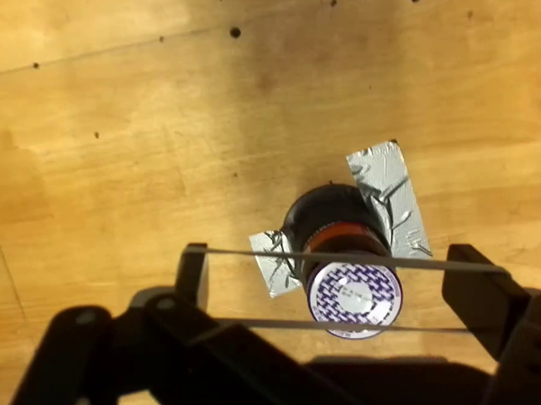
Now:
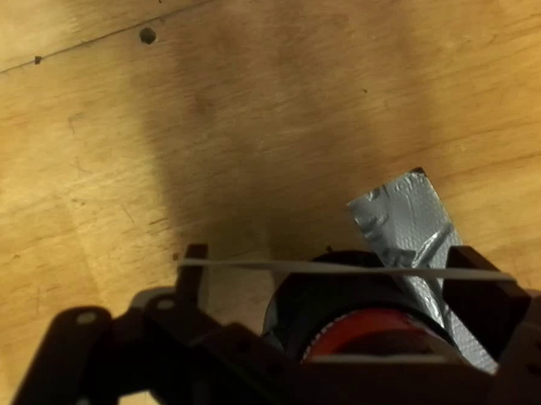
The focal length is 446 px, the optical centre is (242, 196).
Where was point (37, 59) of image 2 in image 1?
[161, 38]
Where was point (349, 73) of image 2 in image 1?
[362, 73]
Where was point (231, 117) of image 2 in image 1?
[282, 92]
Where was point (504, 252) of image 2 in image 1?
[437, 197]
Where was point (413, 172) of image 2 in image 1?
[390, 141]
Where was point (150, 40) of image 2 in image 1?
[236, 36]
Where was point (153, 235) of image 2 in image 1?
[223, 160]
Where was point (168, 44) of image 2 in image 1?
[247, 39]
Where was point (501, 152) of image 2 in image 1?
[448, 137]
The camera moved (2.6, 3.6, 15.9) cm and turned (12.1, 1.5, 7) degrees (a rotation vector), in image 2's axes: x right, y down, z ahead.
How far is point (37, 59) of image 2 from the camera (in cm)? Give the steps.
Same point in image 1: (161, 38)
Lens distortion: small
With the camera's turn undone = (161, 38) rotated by (-12.1, -1.5, -7) degrees = (141, 148)
Parallax in x = 141 − 37 = 104 px
Pixels from centre = 141 − 242 = -101 px
Depth = (focal length × move right − pixels from centre × move ahead) ÷ parallax = (446 × 2.6 − (-101) × 15.9) ÷ 104 = (1159.6 − (-1605.9)) ÷ 104 = 2765.5 ÷ 104 = 26.6 cm
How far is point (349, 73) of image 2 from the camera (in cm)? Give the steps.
Same point in image 1: (362, 73)
Lens distortion: small
With the camera's turn undone = (362, 73) rotated by (-12.1, -1.5, -7) degrees = (336, 158)
Parallax in y = 158 − 73 = 85 px
Pixels from centre = 158 − 196 = -38 px
Depth = (focal length × move down − pixels from centre × move ahead) ÷ parallax = (446 × 3.6 − (-38) × 15.9) ÷ 85 = (1605.6 − (-604.2)) ÷ 85 = 2209.8 ÷ 85 = 26.0 cm
